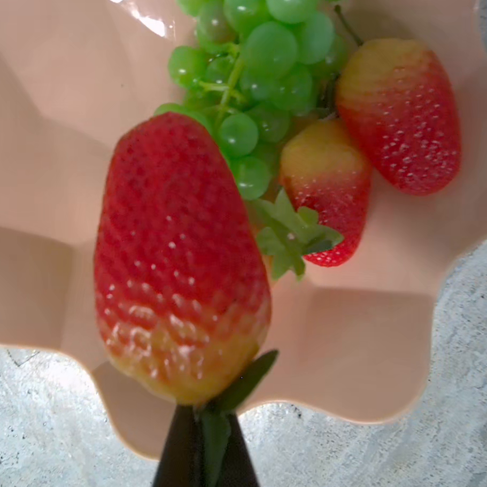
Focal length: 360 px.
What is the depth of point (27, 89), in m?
0.19
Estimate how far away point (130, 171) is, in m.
0.09
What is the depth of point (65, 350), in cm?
16.8
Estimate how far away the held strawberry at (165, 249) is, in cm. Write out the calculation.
True size ≈ 6.0 cm
Endpoints: (127, 133), (214, 397)
Size in pixels = sqrt((214 - 127)^2 + (397 - 133)^2) = 278 px
Distance = focal length * true size / size in pixels = 360 * 6.0 / 278 = 7.8 cm
